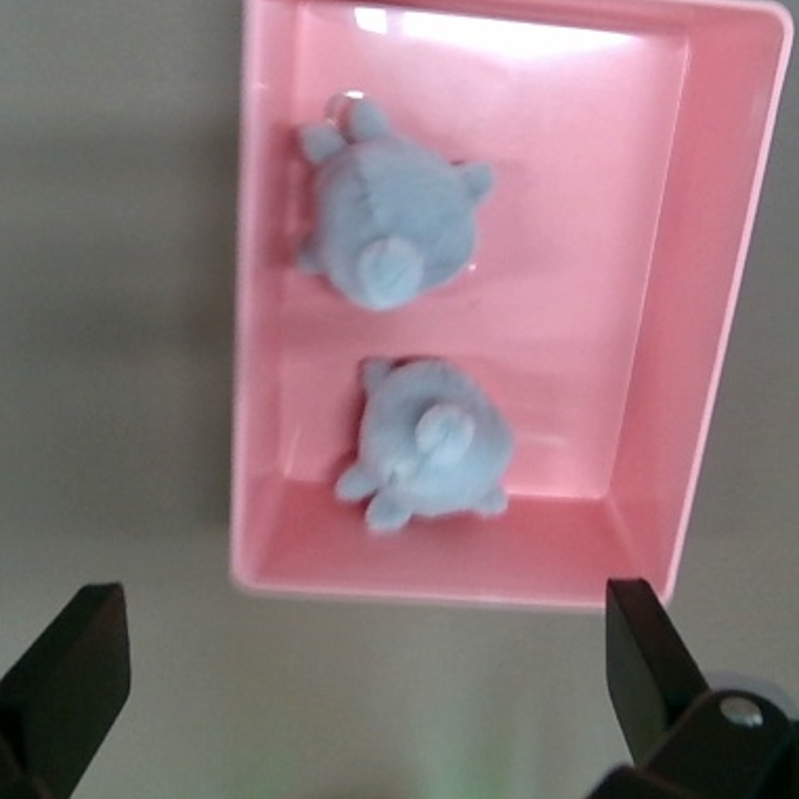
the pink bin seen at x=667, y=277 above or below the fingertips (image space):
above
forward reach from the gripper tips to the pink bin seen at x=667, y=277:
0.309 m
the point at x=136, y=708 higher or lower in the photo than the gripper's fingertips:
lower
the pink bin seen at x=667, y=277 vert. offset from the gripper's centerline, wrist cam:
up by 0.036 m
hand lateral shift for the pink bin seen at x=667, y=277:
right by 0.157 m
